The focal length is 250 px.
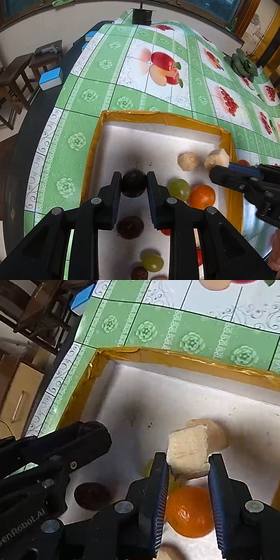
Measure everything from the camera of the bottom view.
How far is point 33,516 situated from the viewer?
0.101 metres

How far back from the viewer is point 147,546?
0.072m

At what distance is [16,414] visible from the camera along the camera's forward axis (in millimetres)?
1577

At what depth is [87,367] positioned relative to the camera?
219mm

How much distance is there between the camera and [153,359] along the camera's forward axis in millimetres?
182

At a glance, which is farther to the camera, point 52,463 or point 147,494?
point 52,463

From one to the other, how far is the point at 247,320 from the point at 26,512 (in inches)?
8.20

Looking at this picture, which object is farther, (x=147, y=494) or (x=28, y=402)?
(x=28, y=402)

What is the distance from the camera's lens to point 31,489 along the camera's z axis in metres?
0.116

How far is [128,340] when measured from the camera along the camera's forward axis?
0.237 meters

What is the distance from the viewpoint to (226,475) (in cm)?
9.8

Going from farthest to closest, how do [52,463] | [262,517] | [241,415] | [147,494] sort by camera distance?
[241,415], [52,463], [147,494], [262,517]

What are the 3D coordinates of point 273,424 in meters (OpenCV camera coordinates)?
(0.090, 0.005, 0.149)

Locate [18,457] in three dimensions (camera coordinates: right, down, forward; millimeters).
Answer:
(-96, 30, 173)

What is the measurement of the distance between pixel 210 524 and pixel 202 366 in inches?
3.92

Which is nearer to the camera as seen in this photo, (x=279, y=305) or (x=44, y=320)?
(x=279, y=305)

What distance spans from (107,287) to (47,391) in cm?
14.1

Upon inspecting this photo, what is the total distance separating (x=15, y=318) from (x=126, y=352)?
163.2 centimetres

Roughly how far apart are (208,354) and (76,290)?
3.947 feet

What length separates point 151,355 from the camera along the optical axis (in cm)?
17.6

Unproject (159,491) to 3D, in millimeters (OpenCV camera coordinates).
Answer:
(7, 28, 92)

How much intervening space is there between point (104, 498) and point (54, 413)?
0.395ft

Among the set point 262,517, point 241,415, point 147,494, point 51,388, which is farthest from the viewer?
point 51,388
